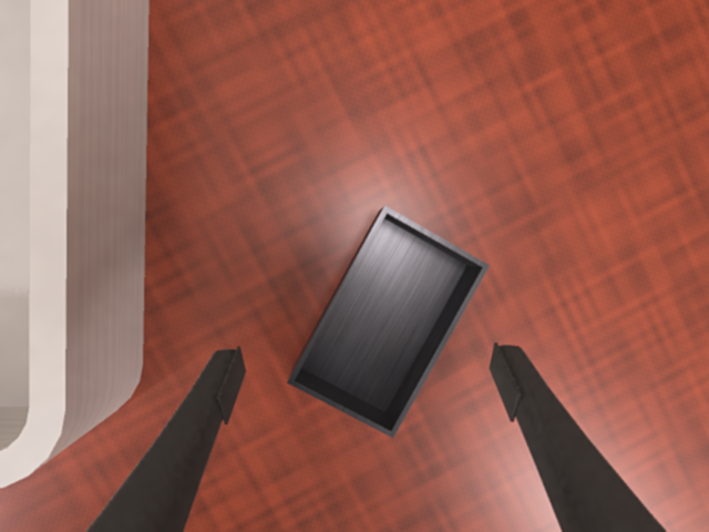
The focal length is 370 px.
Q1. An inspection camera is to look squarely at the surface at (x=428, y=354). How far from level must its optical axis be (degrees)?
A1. Roughly 1°.

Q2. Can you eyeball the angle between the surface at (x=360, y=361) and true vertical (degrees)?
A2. Roughly 90°.

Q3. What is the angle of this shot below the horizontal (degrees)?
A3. Roughly 86°.

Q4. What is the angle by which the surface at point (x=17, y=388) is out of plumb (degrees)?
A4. Roughly 90°.

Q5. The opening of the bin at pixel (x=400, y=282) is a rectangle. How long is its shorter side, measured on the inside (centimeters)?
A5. Roughly 3.7cm.

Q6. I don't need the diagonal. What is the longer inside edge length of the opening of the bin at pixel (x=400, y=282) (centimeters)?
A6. Roughly 6.3cm.

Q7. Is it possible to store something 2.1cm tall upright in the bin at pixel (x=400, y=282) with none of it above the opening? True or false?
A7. False.

